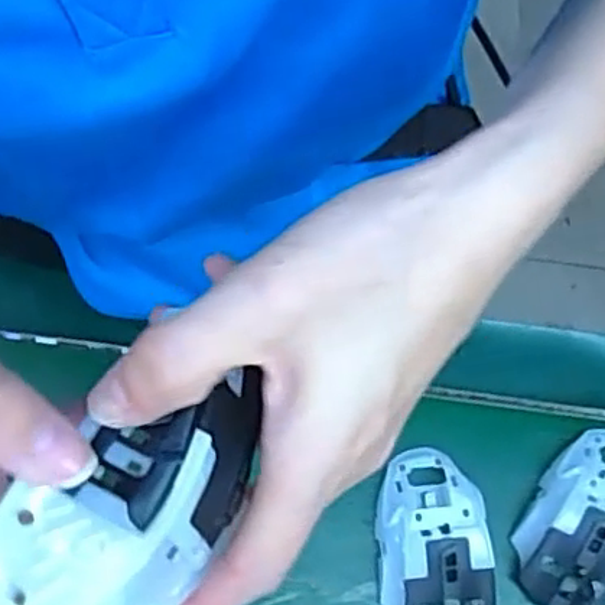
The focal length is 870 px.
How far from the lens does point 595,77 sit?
244 millimetres

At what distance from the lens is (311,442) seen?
0.714 feet

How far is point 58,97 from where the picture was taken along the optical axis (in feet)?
0.865

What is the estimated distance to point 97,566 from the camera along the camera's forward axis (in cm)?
20.1

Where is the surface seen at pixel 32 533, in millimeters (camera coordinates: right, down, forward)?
(-65, 55, 201)

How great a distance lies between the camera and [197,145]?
11.59 inches

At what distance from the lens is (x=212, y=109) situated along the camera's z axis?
0.276 meters

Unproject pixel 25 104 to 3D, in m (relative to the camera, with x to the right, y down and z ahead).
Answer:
(-0.082, -0.057, 0.264)

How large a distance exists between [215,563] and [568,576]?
1.129 feet

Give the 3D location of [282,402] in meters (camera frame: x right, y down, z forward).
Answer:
(-0.005, 0.026, 0.218)

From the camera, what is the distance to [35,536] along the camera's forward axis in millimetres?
200

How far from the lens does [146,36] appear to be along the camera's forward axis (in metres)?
0.250

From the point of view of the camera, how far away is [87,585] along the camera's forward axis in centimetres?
20.1
